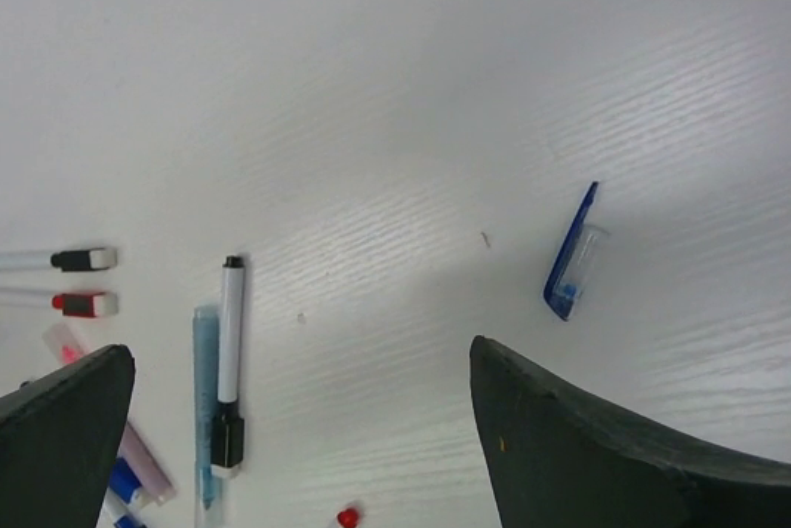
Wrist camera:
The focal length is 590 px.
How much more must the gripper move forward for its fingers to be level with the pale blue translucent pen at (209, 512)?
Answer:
~0.8 inches.
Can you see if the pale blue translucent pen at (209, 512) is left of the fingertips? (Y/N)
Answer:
Y.
